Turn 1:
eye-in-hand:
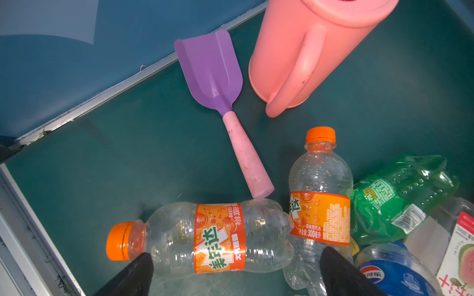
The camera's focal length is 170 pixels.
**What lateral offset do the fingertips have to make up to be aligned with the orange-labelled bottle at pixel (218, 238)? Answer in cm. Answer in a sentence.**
Seen from the wrist camera, the orange-labelled bottle at pixel (218, 238) is offset from the fingertips by 1.1cm to the left.

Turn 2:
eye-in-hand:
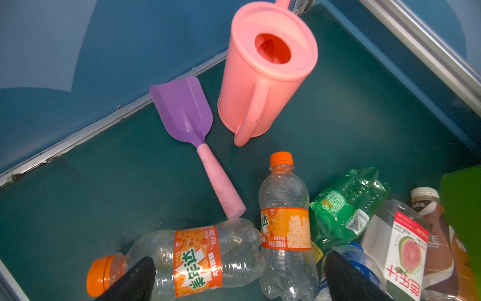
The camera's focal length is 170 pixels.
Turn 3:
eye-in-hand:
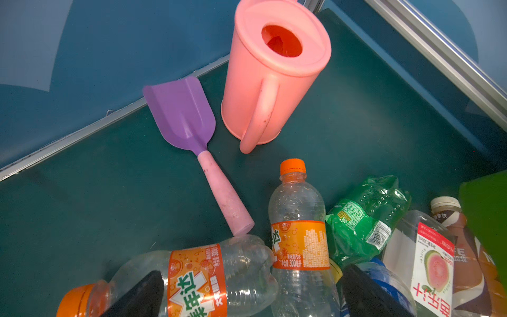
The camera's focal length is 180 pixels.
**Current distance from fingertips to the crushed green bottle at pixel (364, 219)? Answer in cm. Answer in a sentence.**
The distance from the fingertips to the crushed green bottle at pixel (364, 219) is 19.3cm.

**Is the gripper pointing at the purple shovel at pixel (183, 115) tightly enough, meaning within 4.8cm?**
no

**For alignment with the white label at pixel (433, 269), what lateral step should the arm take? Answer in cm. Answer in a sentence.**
Taken left-right from the claw, the white label at pixel (433, 269) is located 21.8cm to the right.

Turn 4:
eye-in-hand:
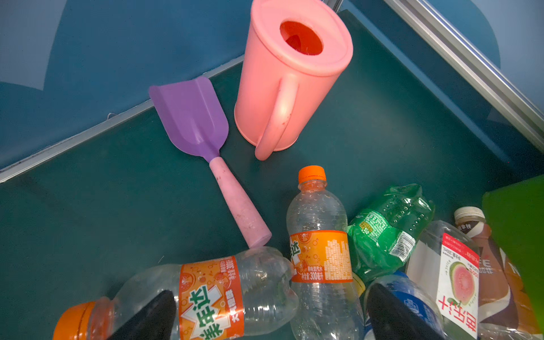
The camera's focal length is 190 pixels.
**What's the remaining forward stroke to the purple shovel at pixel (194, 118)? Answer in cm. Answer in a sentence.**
The fingertips would draw level with the purple shovel at pixel (194, 118) after a forward move of 17.7cm.

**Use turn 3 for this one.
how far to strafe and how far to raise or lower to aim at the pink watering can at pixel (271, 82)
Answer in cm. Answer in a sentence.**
Before approaching the pink watering can at pixel (271, 82), the arm must first move 2.1cm to the right and 8.6cm up.

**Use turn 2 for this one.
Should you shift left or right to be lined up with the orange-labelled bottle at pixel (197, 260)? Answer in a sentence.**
To grasp the orange-labelled bottle at pixel (197, 260), the jaws have to slide left.

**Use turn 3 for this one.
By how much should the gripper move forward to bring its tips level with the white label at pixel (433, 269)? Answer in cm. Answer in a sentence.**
In the gripper's forward direction, the gap from the tips to the white label at pixel (433, 269) measures 7.7cm.

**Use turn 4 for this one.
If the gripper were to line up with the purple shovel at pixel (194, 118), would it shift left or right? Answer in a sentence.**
To line up with the purple shovel at pixel (194, 118), the gripper must shift left.

